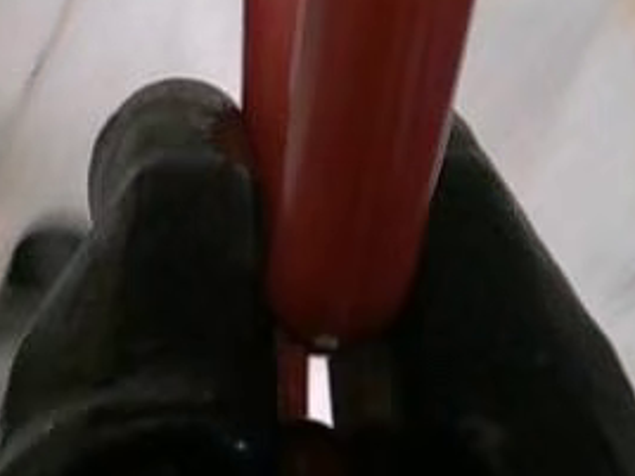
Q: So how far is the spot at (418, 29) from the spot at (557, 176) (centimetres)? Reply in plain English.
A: Around 59.8 cm.
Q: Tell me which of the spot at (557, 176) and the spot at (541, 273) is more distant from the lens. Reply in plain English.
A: The spot at (557, 176) sits farther back.
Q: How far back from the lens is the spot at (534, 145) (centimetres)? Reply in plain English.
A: Depth: 63.2 cm.
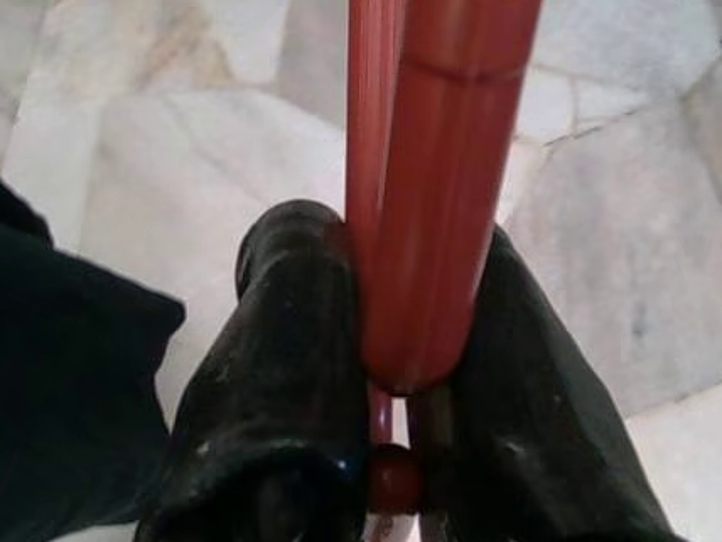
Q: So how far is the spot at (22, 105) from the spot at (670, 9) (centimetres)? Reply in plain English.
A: Around 79.4 cm.
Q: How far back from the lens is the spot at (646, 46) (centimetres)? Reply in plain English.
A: Depth: 82.9 cm.
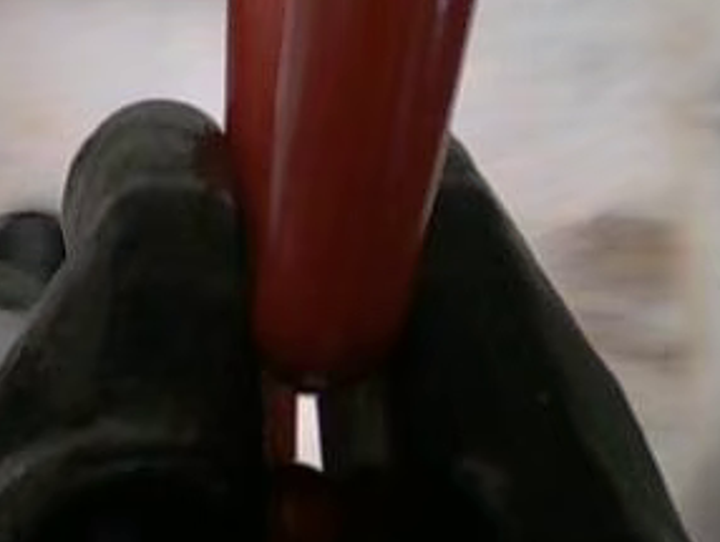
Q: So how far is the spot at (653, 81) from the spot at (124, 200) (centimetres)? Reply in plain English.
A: Around 66.3 cm.
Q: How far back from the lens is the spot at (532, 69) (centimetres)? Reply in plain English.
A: Depth: 66.0 cm.
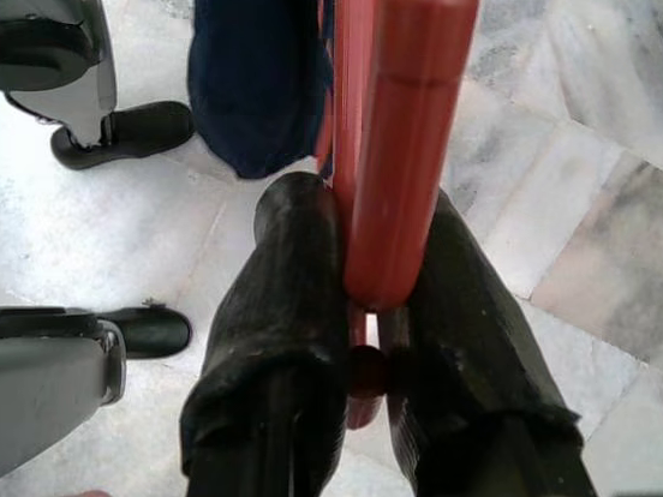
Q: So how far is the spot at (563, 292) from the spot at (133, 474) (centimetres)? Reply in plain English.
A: Around 67.3 cm.
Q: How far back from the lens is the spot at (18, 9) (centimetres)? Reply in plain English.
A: Depth: 30.0 cm.
